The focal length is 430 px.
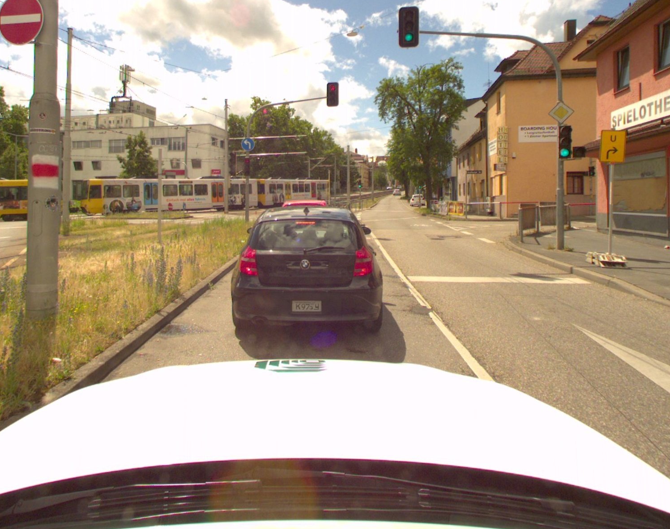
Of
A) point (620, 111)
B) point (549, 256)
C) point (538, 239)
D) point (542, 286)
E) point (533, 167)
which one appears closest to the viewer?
point (542, 286)

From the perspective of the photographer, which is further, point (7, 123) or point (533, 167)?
point (7, 123)

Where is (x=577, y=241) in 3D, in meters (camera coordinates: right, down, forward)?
(7.02, -0.77, 13.79)

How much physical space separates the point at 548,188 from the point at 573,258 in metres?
19.0

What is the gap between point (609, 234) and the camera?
51.2 feet

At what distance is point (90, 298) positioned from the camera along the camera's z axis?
543 cm

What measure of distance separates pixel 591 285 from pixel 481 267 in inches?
85.3

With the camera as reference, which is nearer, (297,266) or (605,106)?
(297,266)

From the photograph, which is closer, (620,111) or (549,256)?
(549,256)

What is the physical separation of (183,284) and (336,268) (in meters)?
3.27

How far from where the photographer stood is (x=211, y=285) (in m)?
7.32

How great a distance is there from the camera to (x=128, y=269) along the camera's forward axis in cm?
755

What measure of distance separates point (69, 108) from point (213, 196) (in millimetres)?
22873

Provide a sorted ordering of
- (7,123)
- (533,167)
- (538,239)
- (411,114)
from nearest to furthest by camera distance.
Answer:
(538,239), (533,167), (411,114), (7,123)

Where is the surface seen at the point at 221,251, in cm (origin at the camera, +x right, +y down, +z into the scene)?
(-283, -32, 1048)

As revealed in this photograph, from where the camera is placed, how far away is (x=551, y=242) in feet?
44.5

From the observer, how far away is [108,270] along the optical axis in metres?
7.42

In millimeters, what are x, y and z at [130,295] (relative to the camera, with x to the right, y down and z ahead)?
(-2822, 419, 5773)

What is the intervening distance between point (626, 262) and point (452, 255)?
3567 millimetres

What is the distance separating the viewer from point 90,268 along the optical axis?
787 cm

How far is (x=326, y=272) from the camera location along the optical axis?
4541 millimetres

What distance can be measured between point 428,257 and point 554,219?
8.82 metres

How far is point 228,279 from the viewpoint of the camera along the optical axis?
801 cm
